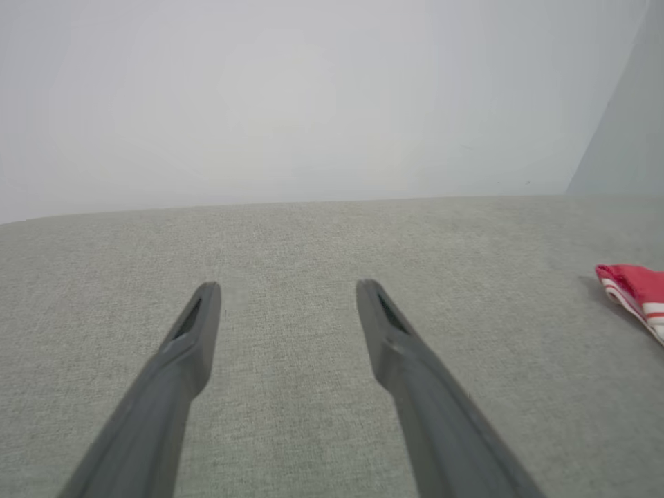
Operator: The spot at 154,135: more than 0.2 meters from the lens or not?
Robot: yep
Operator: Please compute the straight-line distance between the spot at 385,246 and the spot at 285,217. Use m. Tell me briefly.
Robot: Roughly 0.118 meters.
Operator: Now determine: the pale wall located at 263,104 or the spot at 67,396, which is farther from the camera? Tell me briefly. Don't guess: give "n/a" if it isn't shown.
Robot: the pale wall located at 263,104
